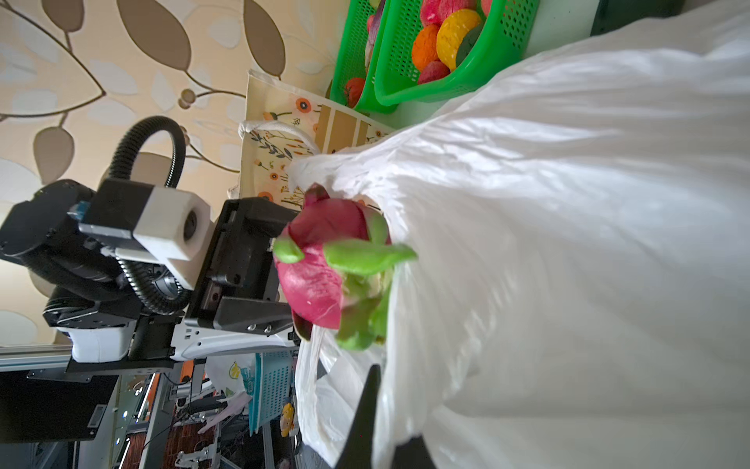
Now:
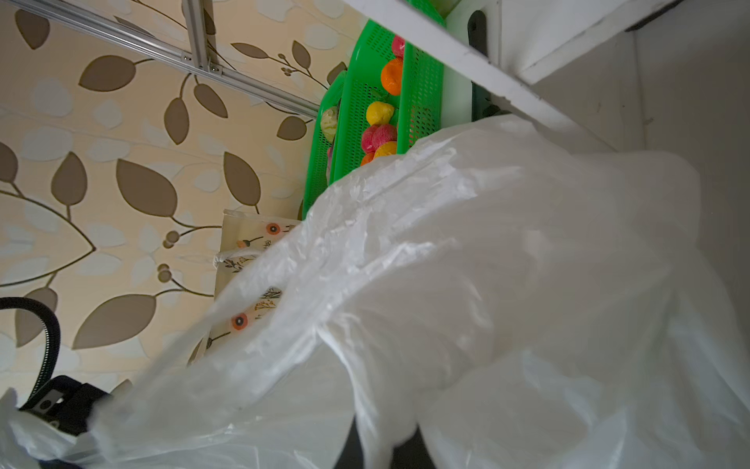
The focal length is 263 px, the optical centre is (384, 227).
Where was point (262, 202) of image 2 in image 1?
[287, 74]
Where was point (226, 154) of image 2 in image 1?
[247, 1]
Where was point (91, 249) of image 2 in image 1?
[101, 92]
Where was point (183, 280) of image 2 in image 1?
[202, 147]
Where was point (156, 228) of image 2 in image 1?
[170, 82]
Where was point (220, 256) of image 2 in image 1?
[246, 125]
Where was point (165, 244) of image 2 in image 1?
[181, 103]
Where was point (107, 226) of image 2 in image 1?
[115, 68]
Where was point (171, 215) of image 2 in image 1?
[185, 69]
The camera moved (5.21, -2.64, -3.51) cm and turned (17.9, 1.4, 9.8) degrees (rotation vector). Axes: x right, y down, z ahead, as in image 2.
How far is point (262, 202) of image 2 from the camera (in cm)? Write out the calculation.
In image 1: (287, 74)
Lens distortion: small, but non-square pixels can throw off triangulation
Depth by eye ~ 76.6 cm
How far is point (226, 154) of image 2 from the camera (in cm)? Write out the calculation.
In image 1: (247, 1)
Lens distortion: small, but non-square pixels can throw off triangulation
Depth by eye ~ 73.0 cm
